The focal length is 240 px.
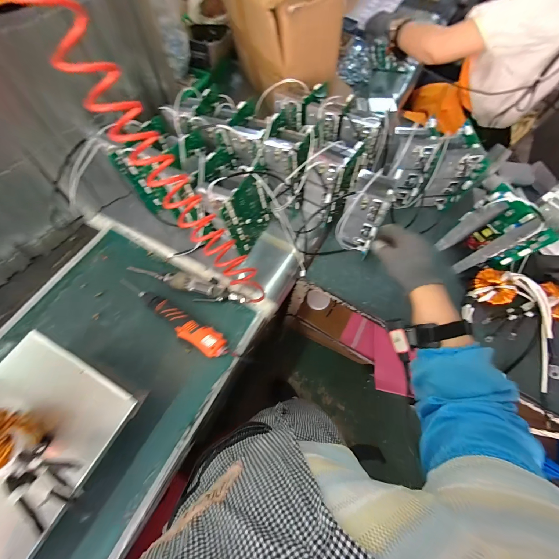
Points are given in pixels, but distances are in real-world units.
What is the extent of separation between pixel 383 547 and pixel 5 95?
0.807 meters

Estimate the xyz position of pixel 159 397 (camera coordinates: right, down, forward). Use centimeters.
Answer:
(-25.6, 25.1, 51.3)

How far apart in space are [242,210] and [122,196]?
429mm

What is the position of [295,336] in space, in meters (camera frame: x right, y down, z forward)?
(0.082, 0.299, 1.269)

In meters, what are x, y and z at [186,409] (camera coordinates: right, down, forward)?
(-0.194, 0.271, 0.501)

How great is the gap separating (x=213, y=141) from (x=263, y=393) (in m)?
1.031

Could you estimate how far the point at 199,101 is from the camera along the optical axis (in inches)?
24.43

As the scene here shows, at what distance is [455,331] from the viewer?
1.160 feet

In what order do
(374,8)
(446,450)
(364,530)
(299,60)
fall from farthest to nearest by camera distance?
(374,8) → (299,60) → (446,450) → (364,530)

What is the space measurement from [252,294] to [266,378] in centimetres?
71.1

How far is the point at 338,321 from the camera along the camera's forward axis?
1.004m

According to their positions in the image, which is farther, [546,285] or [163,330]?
[546,285]

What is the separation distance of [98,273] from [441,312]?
0.747 meters

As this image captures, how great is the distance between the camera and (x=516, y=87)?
80.3 cm

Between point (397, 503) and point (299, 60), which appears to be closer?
point (397, 503)

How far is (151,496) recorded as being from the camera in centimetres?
44.4

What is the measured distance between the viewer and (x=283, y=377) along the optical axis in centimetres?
120.0

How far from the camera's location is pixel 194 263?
0.631 meters

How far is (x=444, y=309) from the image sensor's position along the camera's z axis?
0.358 metres

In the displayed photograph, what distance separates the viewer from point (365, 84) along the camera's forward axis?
945 millimetres

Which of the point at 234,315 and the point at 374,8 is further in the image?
the point at 374,8

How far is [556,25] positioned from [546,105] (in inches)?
39.41

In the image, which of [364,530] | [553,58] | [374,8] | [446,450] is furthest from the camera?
[374,8]
